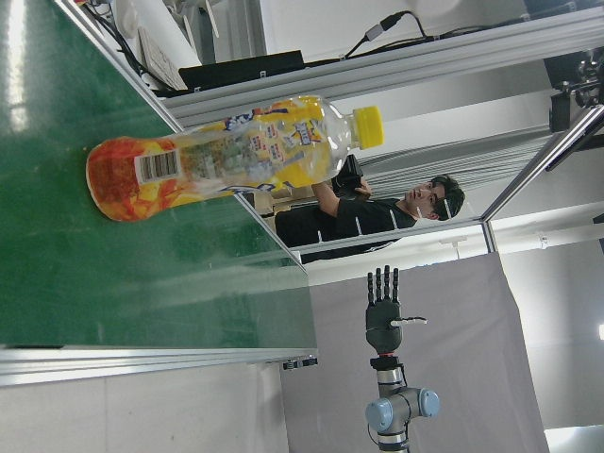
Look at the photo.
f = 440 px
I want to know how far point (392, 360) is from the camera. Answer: 51 inches
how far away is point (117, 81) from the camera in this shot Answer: 15 inches
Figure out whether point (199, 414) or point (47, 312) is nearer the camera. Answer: point (47, 312)
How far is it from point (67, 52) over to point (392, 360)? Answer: 47 inches
